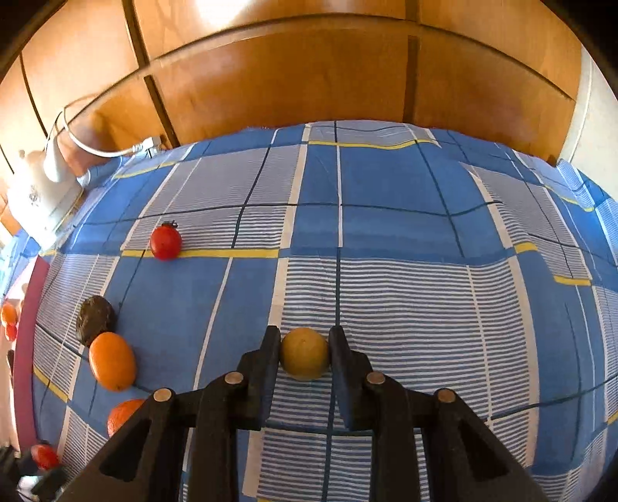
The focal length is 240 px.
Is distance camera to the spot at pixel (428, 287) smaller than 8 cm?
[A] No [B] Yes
[A] No

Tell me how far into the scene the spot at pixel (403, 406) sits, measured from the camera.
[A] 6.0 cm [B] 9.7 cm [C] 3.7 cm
[A] 6.0 cm

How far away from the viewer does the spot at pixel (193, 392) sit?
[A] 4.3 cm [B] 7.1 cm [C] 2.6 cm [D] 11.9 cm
[B] 7.1 cm

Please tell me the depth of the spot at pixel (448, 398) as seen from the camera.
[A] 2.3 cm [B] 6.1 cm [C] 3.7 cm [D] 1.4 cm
[B] 6.1 cm

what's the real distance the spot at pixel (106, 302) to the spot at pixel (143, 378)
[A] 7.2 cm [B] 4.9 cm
[A] 7.2 cm

